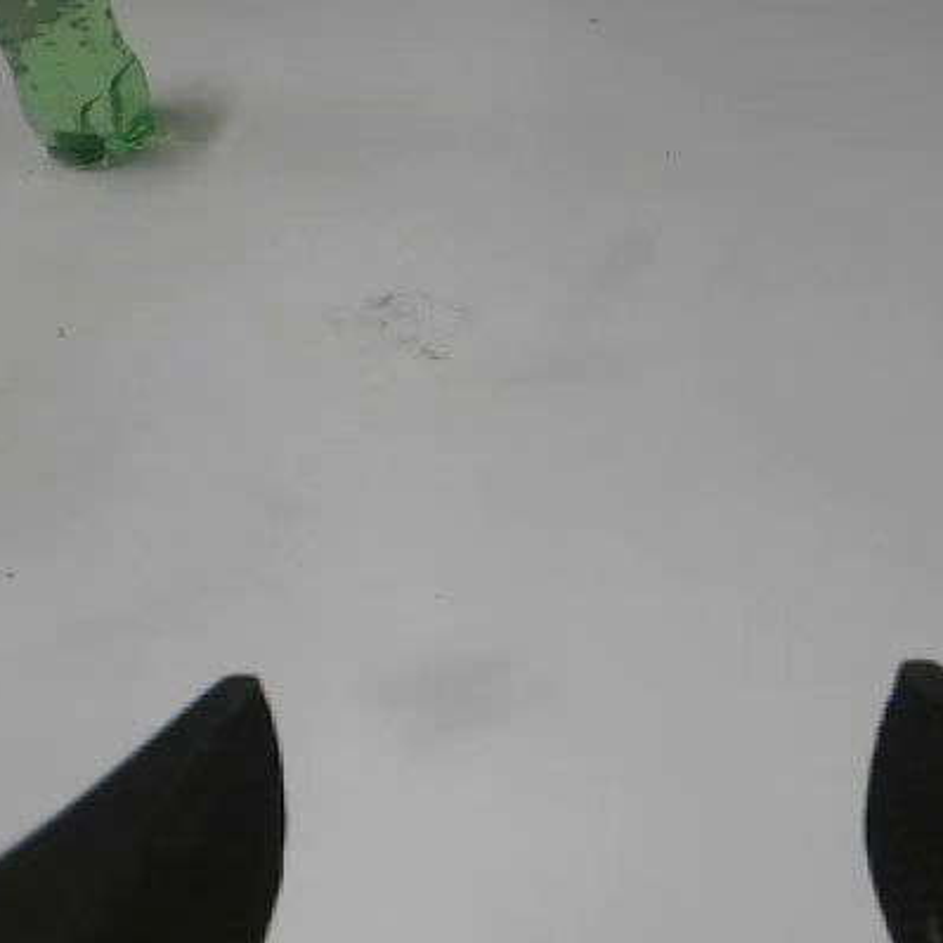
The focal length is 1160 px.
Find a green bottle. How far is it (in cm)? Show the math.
Position in the image: (83, 93)
Endpoints: (19, 91), (125, 44)
Apparent size = √((125 − 19)² + (91 − 44)²) = 116 px
True size ≈ 5.3 cm
Distance from the camera = focal length × true size / apparent size = 1160 × 5.3 / 116 = 53.0 cm
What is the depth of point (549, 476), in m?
0.429
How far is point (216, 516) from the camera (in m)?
0.427
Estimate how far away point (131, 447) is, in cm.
45.3
